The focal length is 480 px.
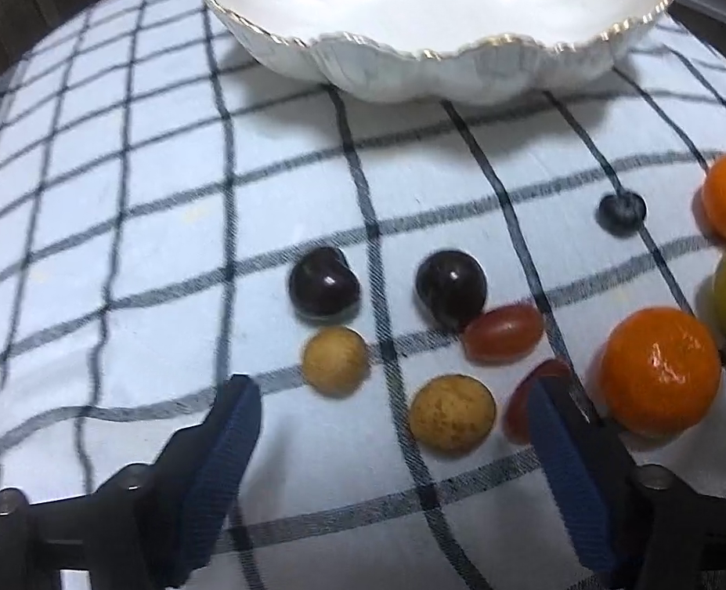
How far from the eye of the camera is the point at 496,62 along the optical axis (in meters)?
0.168

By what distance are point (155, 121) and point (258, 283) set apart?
14.1 centimetres

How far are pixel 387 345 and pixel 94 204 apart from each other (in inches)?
6.85

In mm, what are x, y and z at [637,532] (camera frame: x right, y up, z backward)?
(45, -41, -64)

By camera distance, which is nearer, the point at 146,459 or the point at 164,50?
the point at 146,459

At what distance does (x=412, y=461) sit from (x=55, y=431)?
0.143 meters

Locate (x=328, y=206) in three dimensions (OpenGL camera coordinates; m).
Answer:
(-0.016, 0.039, -0.212)

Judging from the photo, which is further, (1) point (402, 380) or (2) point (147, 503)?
(1) point (402, 380)

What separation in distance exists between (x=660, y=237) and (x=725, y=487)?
114 mm

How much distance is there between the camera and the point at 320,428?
162mm

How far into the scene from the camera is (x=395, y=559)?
0.446ft

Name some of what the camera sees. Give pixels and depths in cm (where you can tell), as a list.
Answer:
- checked cloth (102, 211): 22.4 cm
- white scalloped bowl (478, 70): 17.5 cm
- red grape (521, 406)
- tan round fruit (450, 415): 14.0 cm
- blueberry (620, 211): 18.1 cm

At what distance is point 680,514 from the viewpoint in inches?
2.40

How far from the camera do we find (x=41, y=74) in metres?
0.307

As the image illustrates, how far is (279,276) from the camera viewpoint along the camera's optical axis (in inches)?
7.69

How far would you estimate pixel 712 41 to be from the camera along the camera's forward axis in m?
0.454

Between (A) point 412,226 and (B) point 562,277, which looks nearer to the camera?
(B) point 562,277

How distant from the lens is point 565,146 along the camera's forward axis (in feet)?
0.717
